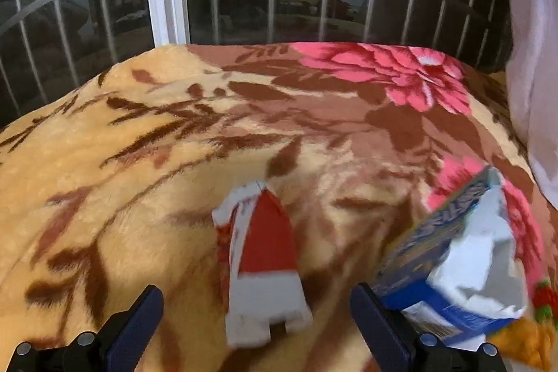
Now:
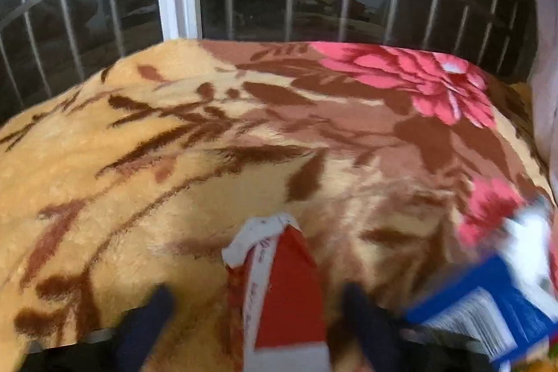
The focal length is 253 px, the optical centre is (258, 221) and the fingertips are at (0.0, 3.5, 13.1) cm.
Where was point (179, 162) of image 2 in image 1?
[174, 151]
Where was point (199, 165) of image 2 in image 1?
[191, 153]
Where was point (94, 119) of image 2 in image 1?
[95, 118]
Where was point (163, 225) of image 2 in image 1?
[162, 201]
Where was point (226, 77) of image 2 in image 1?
[213, 78]
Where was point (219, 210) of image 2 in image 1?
[209, 186]
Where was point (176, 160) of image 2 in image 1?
[171, 149]
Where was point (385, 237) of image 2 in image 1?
[354, 204]
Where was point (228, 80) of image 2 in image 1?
[215, 80]
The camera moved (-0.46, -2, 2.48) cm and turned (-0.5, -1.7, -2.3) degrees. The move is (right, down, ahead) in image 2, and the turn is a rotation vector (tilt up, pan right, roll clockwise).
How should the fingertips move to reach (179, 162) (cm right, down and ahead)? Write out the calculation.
In image 1: (174, 151)
Lens distortion: too large to triangulate
Depth ≈ 16.9 cm
Right of the camera ≈ -5.5 cm
Down from the camera ≈ -4.2 cm
Offset = (right, down, depth) - fingertips = (-5.5, -4.2, 16.9) - (0.0, 3.5, 13.1) = (-5.5, -7.7, 3.8) cm
Between the fingers? no
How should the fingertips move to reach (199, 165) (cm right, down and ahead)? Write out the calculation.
In image 1: (191, 153)
Lens distortion: too large to triangulate
Depth ≈ 16.8 cm
Right of the camera ≈ -4.1 cm
Down from the camera ≈ -3.8 cm
Offset = (right, down, depth) - fingertips = (-4.1, -3.8, 16.8) - (0.0, 3.5, 13.1) = (-4.1, -7.3, 3.7) cm
Between the fingers? no
